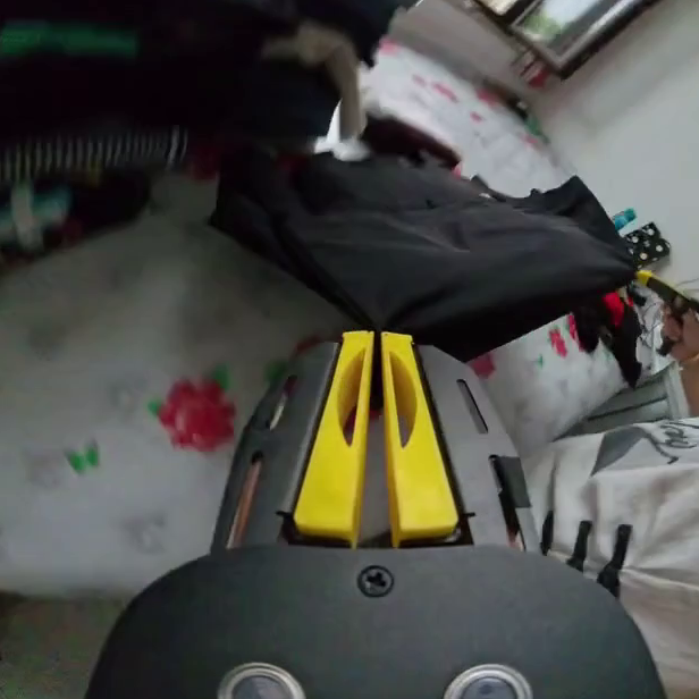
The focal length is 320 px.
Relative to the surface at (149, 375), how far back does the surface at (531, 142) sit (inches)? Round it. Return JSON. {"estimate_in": 47}
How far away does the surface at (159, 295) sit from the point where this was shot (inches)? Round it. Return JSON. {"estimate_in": 17}
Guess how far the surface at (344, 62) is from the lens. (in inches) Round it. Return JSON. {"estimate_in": 17}
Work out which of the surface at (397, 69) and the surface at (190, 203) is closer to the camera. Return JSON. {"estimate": "surface at (190, 203)"}
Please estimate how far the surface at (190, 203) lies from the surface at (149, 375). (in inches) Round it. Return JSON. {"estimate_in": 12}
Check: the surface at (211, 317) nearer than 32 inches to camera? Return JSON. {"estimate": true}
